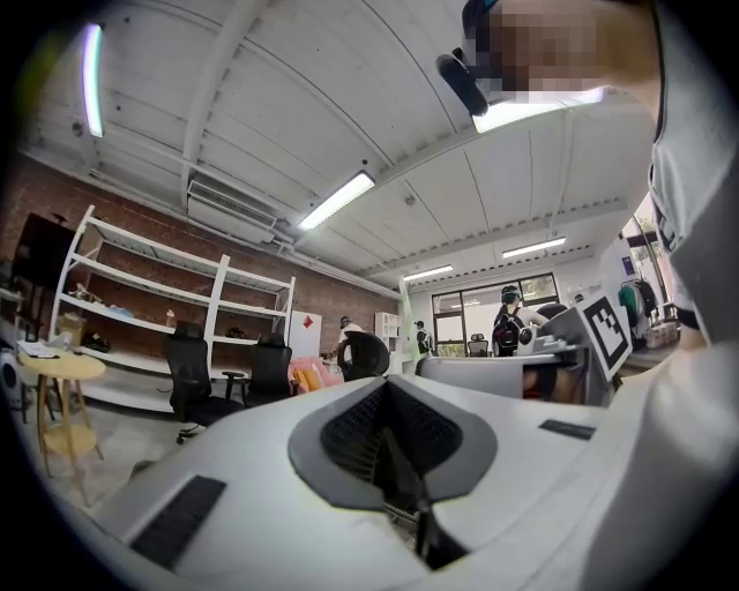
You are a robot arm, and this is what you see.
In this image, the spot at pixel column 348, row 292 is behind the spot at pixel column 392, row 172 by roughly 2.24 meters.
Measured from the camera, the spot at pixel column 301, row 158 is 1.38 meters away.
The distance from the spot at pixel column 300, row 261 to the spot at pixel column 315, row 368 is 1.94 meters.
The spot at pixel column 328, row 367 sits 2.45 meters from the camera.
